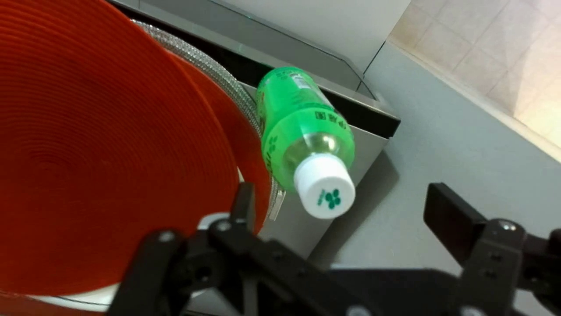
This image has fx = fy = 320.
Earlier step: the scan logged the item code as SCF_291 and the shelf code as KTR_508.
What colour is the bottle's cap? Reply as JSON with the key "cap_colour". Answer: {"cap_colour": "white"}
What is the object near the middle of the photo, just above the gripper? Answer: A plastic bottle
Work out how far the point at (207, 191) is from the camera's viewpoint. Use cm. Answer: The distance between the camera and the point at (207, 191) comes out to 34.0 cm.
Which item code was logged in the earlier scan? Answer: SCF_291
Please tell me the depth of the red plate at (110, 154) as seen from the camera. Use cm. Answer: From the lens, the red plate at (110, 154) is about 31.1 cm away.
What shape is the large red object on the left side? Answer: Round
